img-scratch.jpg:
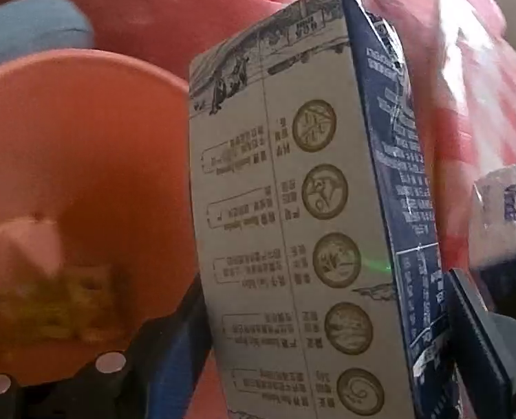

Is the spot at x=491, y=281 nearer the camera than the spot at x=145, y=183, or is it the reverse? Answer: The spot at x=491, y=281.
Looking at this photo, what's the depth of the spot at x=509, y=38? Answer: About 224.7 centimetres.
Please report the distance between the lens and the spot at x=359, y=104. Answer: About 8.0 centimetres.
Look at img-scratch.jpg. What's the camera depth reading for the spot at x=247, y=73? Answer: About 10.3 centimetres.
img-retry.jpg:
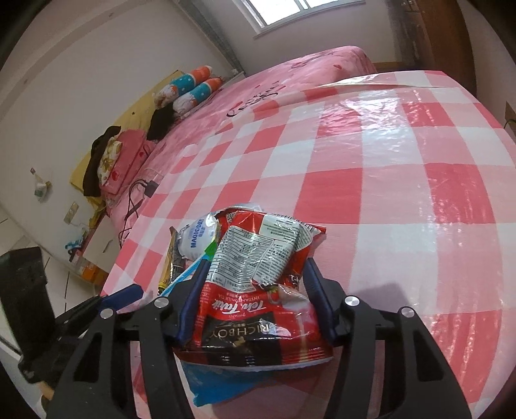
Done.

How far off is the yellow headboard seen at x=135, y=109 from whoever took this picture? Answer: About 172.3 centimetres.
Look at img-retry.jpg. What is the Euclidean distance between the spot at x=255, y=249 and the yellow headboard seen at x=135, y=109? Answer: About 247.8 centimetres.
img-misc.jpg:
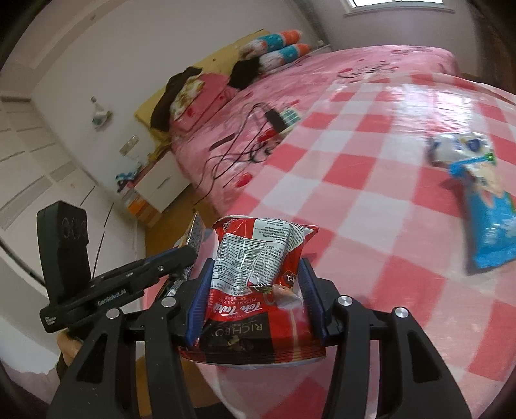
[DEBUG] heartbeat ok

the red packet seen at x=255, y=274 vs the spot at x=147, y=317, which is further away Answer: The red packet seen at x=255, y=274.
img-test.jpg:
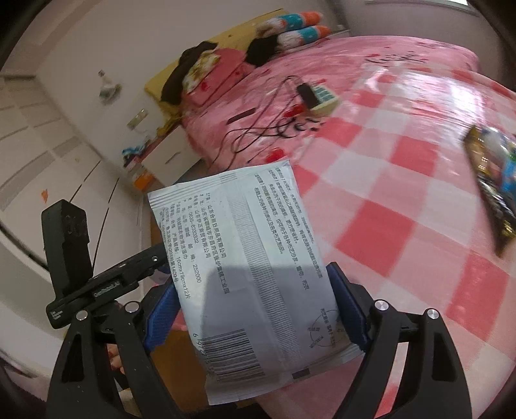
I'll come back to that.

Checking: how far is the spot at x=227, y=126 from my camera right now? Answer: About 77.3 centimetres.
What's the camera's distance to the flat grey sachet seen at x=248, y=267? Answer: About 9.3 centimetres.
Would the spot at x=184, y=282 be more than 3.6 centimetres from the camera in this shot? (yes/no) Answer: Yes.
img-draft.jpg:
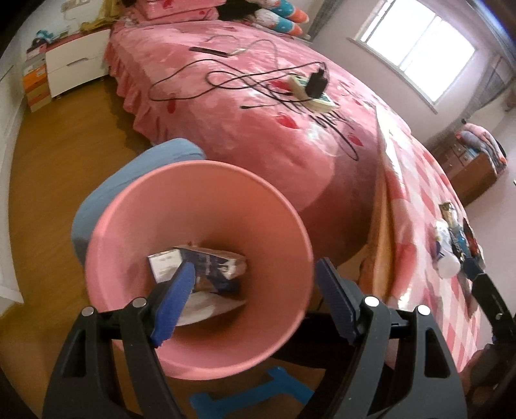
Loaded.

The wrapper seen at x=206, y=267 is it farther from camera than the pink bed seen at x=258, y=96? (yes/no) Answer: No.
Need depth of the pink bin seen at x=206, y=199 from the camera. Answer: About 25.0 centimetres.
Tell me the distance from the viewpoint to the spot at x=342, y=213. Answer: About 30.5 centimetres.
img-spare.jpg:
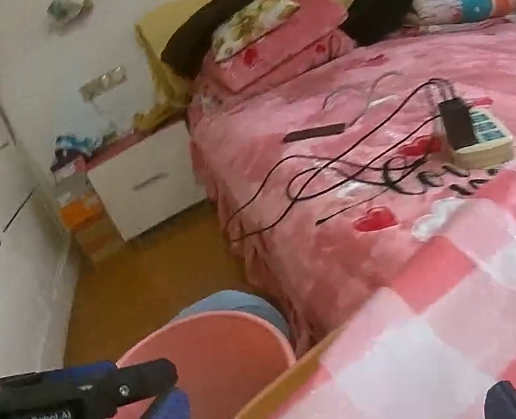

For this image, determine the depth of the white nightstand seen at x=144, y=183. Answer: About 184.3 centimetres.
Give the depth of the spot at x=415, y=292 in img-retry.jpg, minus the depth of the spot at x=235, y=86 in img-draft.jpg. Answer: -30.7 centimetres.
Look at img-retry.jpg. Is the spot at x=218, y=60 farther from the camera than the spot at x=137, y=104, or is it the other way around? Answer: The spot at x=218, y=60.
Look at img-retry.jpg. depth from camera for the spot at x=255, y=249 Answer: About 11.3 centimetres.
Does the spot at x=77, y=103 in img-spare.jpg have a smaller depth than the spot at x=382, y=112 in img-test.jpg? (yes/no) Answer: No.
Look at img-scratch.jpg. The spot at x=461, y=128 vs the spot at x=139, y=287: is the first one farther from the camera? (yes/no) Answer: No.
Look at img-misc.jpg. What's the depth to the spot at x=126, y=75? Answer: About 132.4 centimetres.
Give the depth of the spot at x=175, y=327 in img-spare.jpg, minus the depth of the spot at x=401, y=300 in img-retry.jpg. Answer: 32.1 centimetres.
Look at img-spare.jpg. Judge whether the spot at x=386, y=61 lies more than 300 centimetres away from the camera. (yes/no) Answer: No.
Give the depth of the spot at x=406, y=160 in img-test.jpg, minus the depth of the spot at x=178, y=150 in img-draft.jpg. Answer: -9.0 centimetres.
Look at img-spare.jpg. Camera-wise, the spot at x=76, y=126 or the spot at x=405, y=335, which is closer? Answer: The spot at x=405, y=335.
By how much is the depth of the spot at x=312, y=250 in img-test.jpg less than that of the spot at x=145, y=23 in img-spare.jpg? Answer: 178.7 centimetres.
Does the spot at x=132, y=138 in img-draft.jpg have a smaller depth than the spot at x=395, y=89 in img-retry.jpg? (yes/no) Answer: No.
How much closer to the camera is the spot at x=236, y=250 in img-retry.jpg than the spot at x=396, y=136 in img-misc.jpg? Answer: 9.3 centimetres.
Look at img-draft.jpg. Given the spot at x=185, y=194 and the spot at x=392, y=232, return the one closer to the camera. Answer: The spot at x=392, y=232.
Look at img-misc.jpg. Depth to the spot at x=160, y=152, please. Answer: About 166.3 centimetres.
